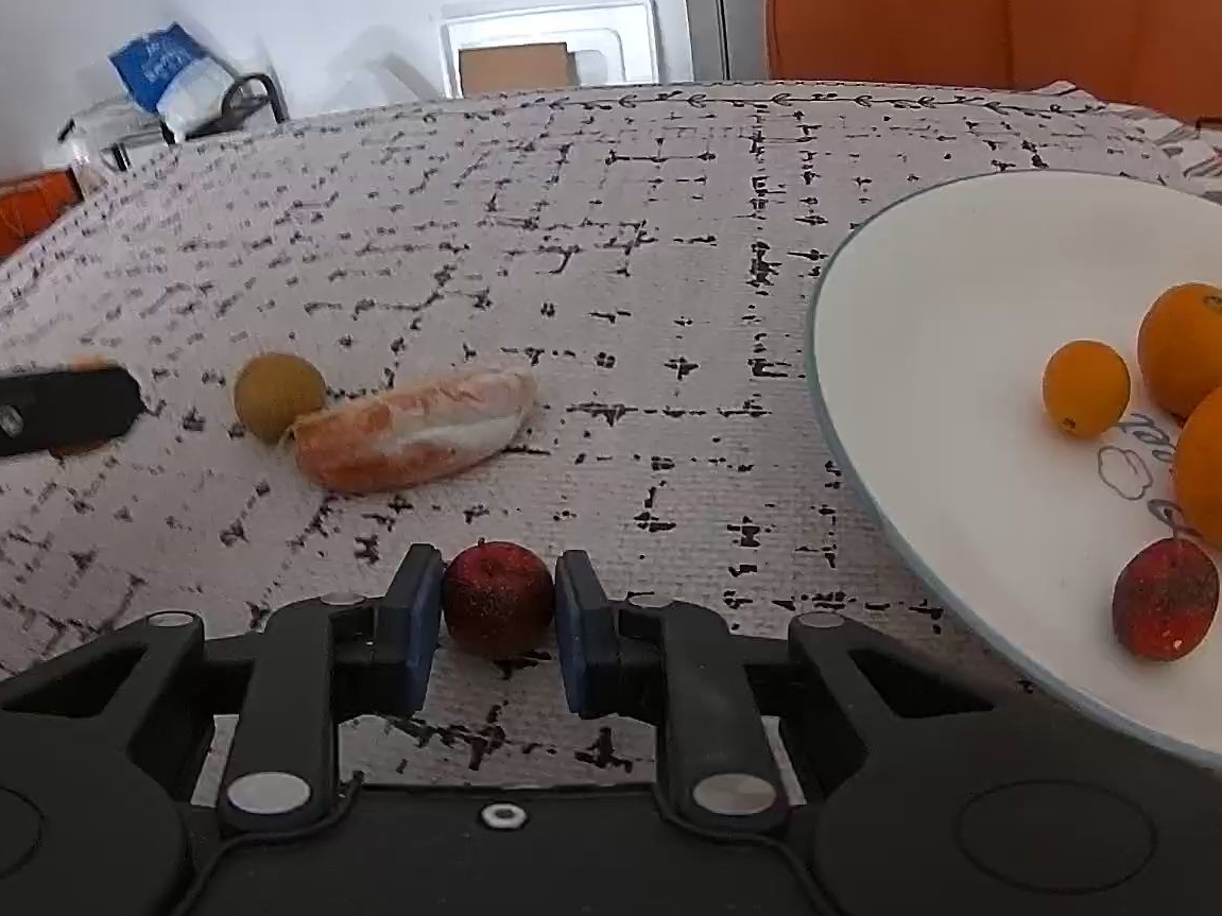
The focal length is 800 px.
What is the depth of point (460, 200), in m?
0.339
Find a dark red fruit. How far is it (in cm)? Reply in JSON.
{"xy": [495, 592], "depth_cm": 12.6}
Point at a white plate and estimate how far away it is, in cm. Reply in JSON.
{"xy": [944, 310], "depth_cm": 19.3}
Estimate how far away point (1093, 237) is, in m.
0.195
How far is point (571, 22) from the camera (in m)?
1.537
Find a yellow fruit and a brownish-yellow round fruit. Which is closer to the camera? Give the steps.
Yellow fruit: pixel (1085, 381), depth: about 15.7 cm
Brownish-yellow round fruit: pixel (277, 386), depth: about 22.6 cm
Comparison: 15.7 < 22.6
Closer to the camera: yellow fruit
